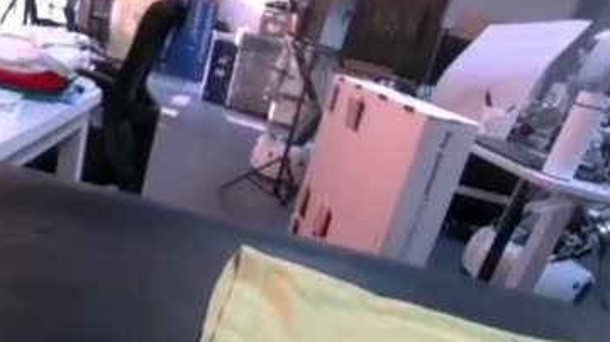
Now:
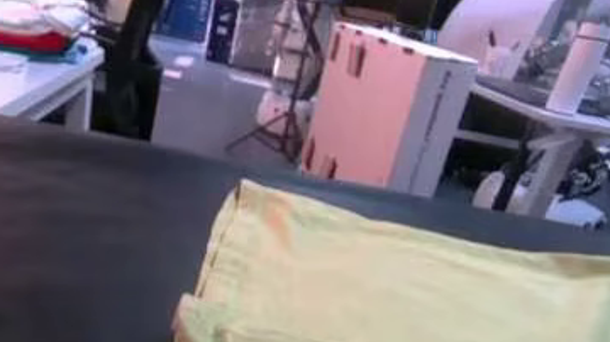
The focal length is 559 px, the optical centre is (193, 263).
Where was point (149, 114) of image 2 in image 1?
[145, 152]
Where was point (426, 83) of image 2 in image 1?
[426, 142]
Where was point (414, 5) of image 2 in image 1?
[411, 62]
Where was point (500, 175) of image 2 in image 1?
[491, 230]
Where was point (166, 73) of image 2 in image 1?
[163, 111]
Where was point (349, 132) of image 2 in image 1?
[346, 185]
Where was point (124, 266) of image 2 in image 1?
out of view
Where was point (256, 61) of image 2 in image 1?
[252, 104]
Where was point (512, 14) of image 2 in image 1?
[507, 76]
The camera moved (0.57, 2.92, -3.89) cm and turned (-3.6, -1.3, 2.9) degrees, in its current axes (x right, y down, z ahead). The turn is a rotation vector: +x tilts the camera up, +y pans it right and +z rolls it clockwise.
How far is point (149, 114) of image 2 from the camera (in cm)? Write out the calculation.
Same point in image 1: (145, 152)
Lens distortion: small
With the camera's turn undone = (145, 152) rotated by (3.6, 1.3, -2.9) degrees = (151, 118)
Parallax in y = 118 - 114 = 4 px, too small to triangulate
Depth ~ 193.9 cm
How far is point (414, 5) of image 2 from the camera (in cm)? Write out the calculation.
Same point in image 1: (411, 62)
Lens distortion: small
With the camera's turn undone = (411, 62) rotated by (3.6, 1.3, -2.9) degrees = (420, 8)
Parallax in x = 420 - 414 = 6 px, too small to triangulate
Depth ~ 191.6 cm
